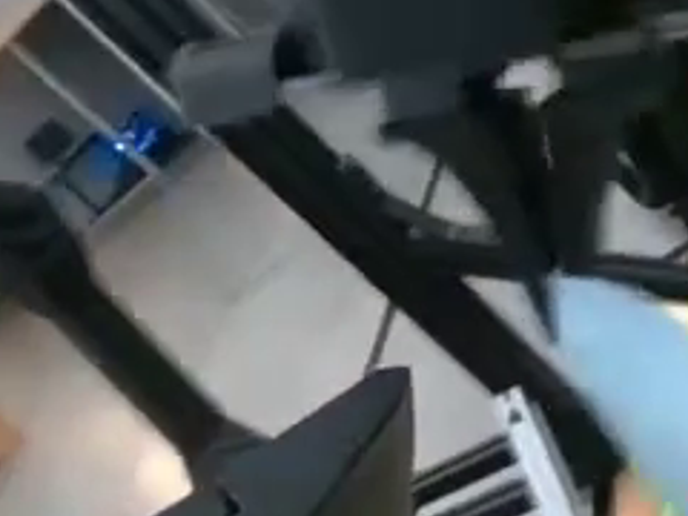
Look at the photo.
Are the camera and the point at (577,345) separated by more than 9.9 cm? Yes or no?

Yes.

